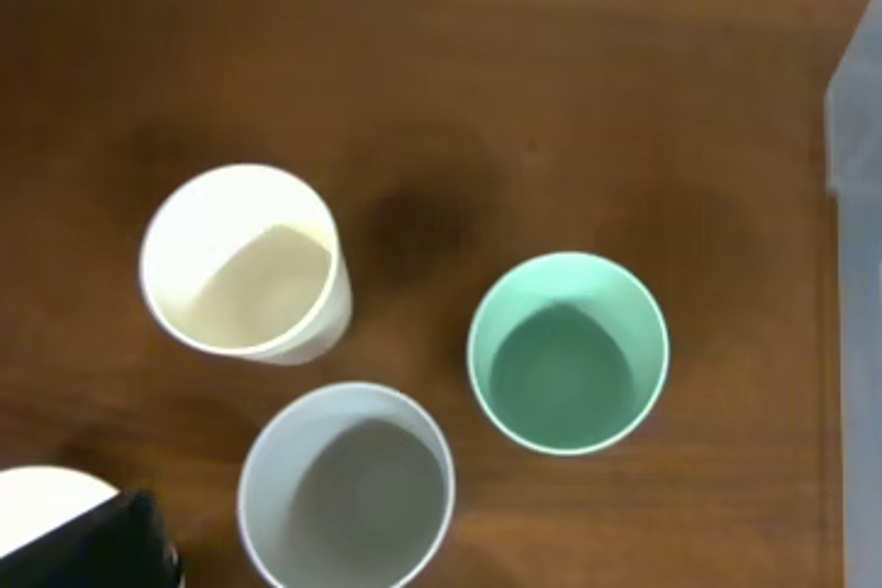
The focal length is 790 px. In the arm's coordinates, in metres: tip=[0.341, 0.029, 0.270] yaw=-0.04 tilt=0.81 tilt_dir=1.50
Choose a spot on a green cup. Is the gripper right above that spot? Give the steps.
Green cup: pixel (568, 335)
Spot straight below the gripper: (532, 540)
Error right in the picture ≈ 0.015 m
Error up in the picture ≈ 0.094 m
Picture right, in the arm's axes = (cos(yaw), sin(yaw)) = (cos(-0.04), sin(-0.04)) = (0.999, -0.040)
Picture up, in the arm's axes = (-sin(yaw), cos(yaw)) = (0.040, 0.999)
Move = error right × picture right + error up × picture up = 0.015 × (0.999, -0.040) + 0.094 × (0.040, 0.999) = (0.019, 0.093) m
New position = tip + move = (0.341, 0.029) + (0.019, 0.093) = (0.360, 0.122) m
Length of the move = √(0.019² + 0.093²) = 0.095 m
Lined up (within 0.02 m)? 0.095 ≥ 0.02, so no
